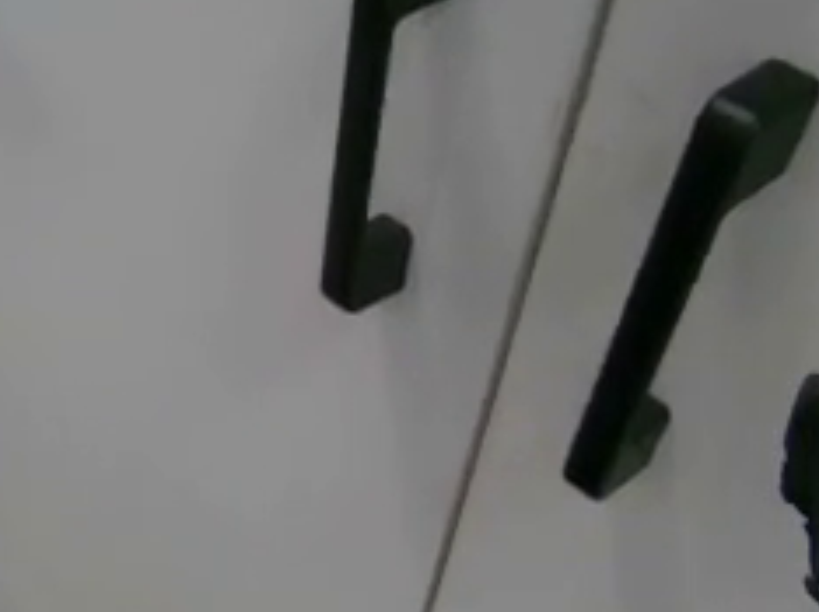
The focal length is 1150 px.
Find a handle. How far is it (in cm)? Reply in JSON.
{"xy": [754, 117], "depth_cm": 18.6}
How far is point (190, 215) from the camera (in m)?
0.357
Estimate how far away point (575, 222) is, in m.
0.240
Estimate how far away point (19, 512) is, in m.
0.638
